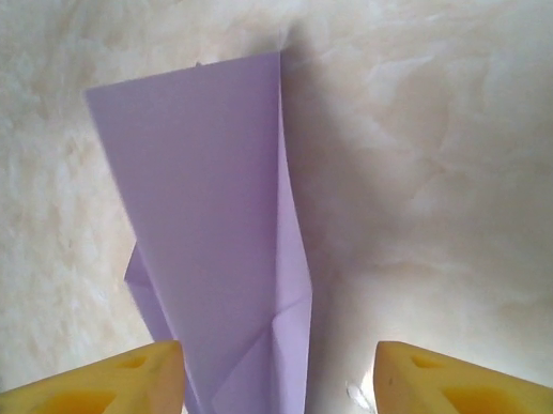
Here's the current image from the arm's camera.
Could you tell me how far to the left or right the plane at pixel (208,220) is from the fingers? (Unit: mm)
Left 23 millimetres.

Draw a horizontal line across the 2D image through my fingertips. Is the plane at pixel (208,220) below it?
No.

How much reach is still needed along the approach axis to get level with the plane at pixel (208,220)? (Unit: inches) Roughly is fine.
About 2 inches.

